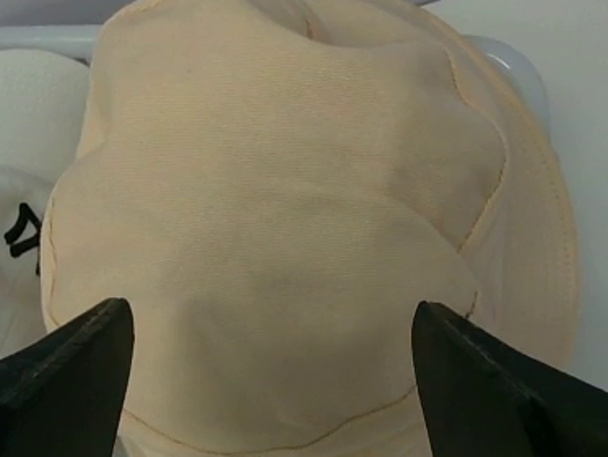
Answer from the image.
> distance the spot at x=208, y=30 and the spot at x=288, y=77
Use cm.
2.9 cm
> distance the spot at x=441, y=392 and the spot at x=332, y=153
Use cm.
7.4 cm
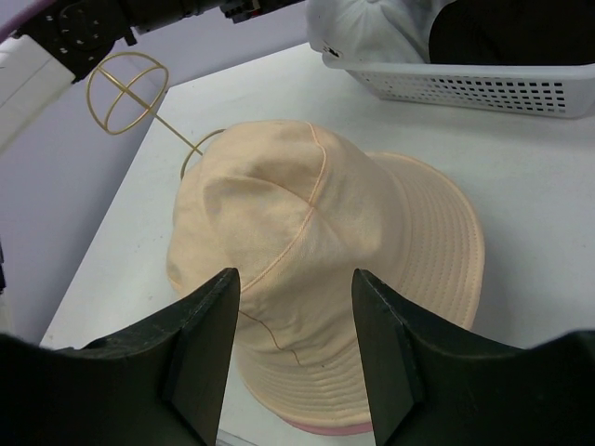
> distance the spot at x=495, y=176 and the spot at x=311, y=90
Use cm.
36.7 cm
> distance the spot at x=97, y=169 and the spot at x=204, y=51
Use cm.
38.0 cm
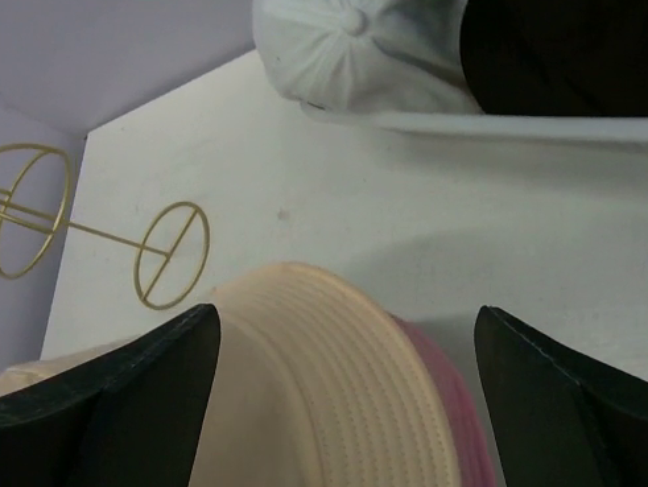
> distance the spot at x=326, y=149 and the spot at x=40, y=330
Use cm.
60.2 cm
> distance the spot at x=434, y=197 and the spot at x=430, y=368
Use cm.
23.7 cm
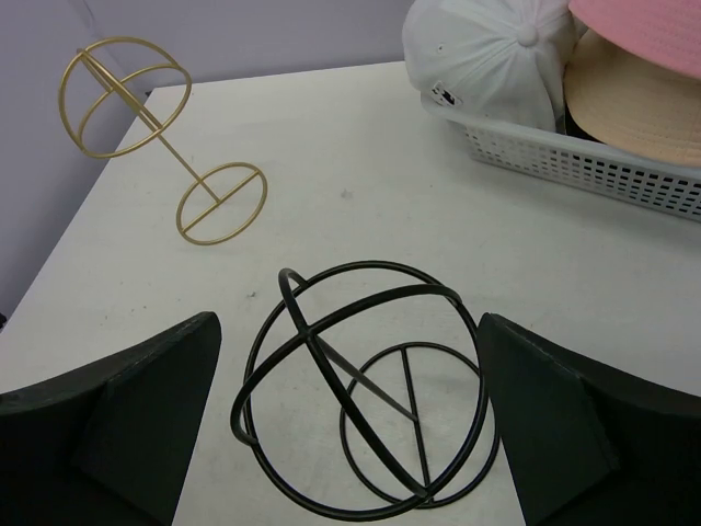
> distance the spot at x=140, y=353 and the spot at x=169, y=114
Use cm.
79.3 cm
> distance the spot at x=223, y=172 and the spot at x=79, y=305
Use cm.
27.9 cm
